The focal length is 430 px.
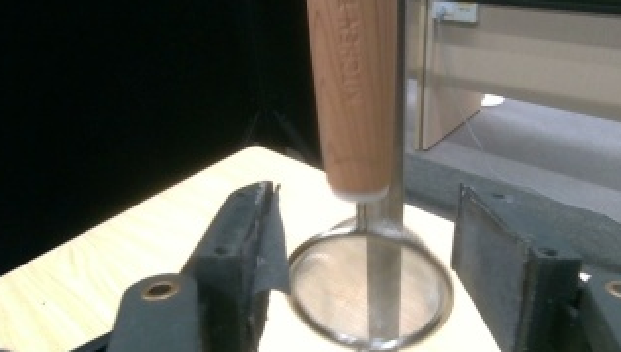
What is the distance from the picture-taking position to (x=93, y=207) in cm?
111.9

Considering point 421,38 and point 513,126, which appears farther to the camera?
point 513,126

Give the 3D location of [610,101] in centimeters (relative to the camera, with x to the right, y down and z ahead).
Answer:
(108.0, -26.9, 149.7)

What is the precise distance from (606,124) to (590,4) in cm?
155.3

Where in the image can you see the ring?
(366, 290)

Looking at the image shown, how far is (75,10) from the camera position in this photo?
38.44 inches

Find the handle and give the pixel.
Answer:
[352, 67]

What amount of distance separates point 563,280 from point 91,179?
1187 millimetres

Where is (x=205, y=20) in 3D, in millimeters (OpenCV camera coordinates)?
(-311, -460, 1285)

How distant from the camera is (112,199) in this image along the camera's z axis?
1.159m

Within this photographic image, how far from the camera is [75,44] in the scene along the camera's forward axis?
99.2 cm

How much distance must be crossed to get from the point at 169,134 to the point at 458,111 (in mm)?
1551

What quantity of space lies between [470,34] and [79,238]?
1.632 meters

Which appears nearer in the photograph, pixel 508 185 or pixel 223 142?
pixel 223 142

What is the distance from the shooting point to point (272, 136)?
1.657 m

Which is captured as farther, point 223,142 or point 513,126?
point 513,126

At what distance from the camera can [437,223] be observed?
1.781ft

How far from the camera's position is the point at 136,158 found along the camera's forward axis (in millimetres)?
1190

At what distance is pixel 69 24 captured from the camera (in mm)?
972
